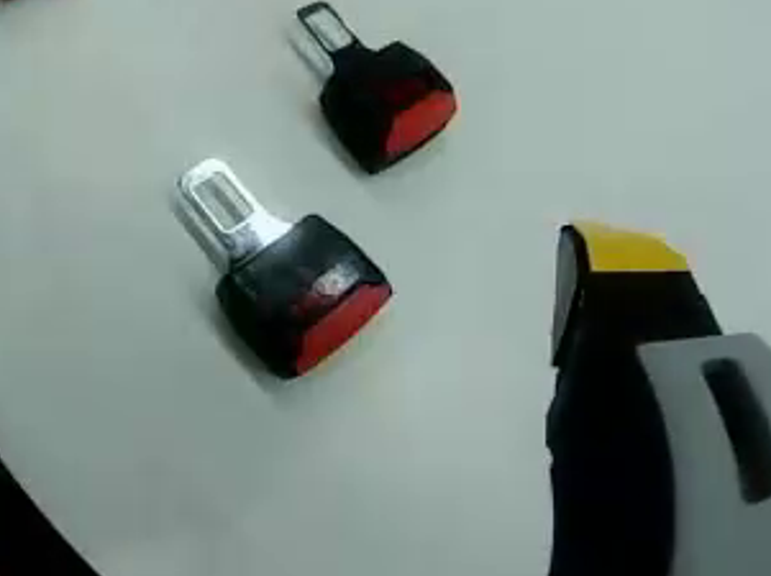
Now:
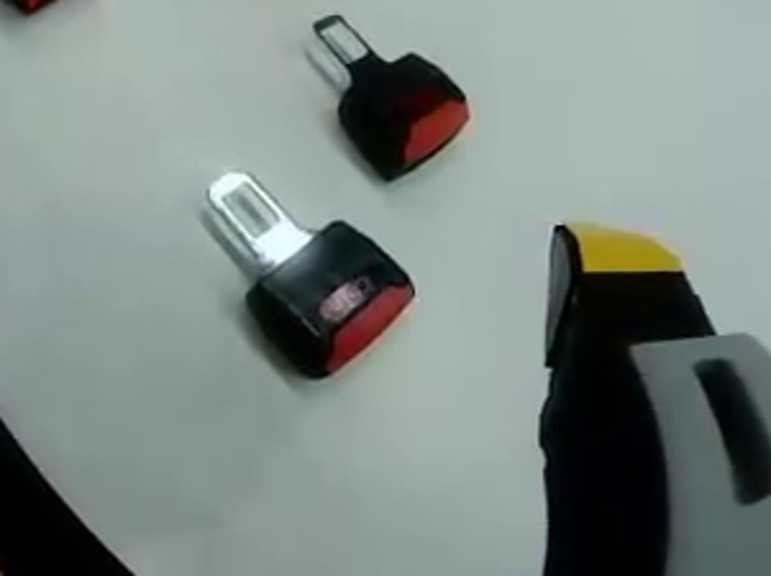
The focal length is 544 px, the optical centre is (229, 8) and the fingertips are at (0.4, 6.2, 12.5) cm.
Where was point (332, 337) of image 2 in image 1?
[302, 335]
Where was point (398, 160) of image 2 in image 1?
[380, 152]
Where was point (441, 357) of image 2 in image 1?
[418, 356]
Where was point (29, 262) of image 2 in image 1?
[5, 251]
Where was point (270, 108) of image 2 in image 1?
[251, 96]
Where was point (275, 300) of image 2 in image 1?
[245, 296]
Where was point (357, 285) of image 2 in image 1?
[330, 282]
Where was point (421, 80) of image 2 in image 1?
[406, 70]
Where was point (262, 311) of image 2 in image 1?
[232, 306]
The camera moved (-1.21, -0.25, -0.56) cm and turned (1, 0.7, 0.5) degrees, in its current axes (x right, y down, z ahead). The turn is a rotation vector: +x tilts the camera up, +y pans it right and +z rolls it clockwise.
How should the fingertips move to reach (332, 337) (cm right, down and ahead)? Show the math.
Same point in image 1: (302, 335)
Lens distortion: too large to triangulate
Depth ≈ 16.2 cm
Right of the camera ≈ 3.6 cm
Down from the camera ≈ 11.5 cm
Offset = (right, down, depth) - fingertips = (3.6, 11.5, 16.2) - (0.4, 6.2, 12.5) = (3.2, 5.3, 3.7) cm
Between the fingers? no
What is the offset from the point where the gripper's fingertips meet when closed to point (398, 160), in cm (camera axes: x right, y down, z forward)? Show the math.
Same point in image 1: (380, 152)
Lens distortion: too large to triangulate
Depth ≈ 23.1 cm
Right of the camera ≈ 7.6 cm
Down from the camera ≈ 6.8 cm
Offset = (right, down, depth) - fingertips = (7.6, 6.8, 23.1) - (0.4, 6.2, 12.5) = (7.2, 0.6, 10.6) cm
Between the fingers? no
